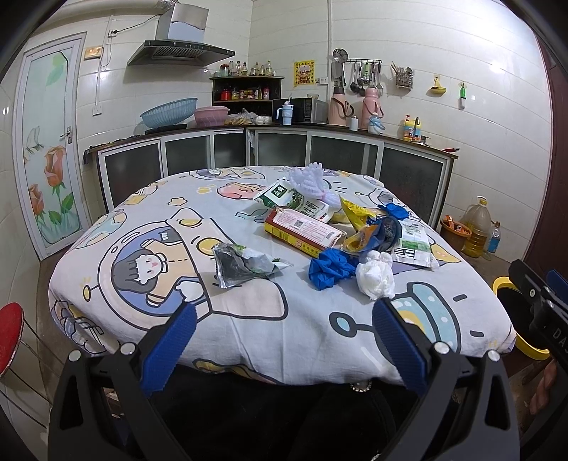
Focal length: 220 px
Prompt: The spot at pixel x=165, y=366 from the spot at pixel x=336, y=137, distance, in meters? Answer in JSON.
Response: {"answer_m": 1.656}

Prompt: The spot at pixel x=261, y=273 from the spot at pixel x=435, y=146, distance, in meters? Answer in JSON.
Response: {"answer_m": 2.000}

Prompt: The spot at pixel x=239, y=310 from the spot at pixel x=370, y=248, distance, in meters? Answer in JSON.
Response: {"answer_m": 0.181}

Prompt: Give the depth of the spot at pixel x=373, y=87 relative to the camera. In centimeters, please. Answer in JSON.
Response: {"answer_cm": 149.2}

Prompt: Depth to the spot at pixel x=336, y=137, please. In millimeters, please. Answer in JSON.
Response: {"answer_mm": 1442}

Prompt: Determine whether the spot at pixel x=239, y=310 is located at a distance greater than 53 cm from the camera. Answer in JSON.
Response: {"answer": false}

